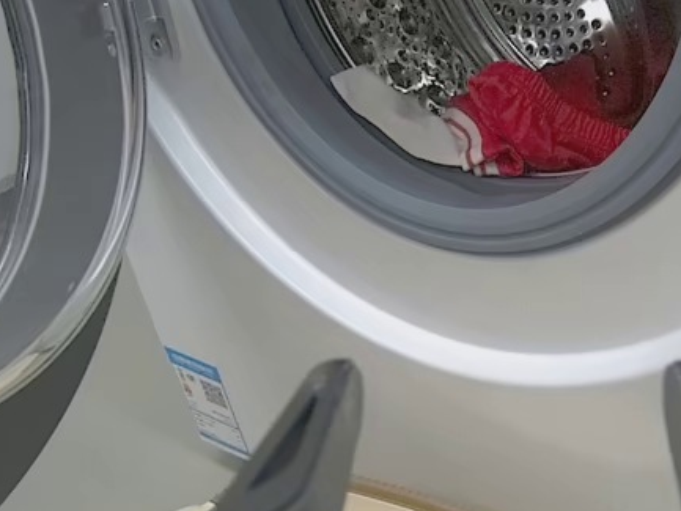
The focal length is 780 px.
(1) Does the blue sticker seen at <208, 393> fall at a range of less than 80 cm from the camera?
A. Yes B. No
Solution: A
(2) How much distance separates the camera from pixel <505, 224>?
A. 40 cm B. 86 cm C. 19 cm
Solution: A
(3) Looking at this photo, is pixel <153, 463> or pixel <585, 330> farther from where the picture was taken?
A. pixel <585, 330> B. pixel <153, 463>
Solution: B
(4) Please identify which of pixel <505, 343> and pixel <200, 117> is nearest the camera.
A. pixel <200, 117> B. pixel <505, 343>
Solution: B
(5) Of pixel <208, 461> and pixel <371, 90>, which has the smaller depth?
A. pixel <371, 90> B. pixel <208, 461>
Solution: A
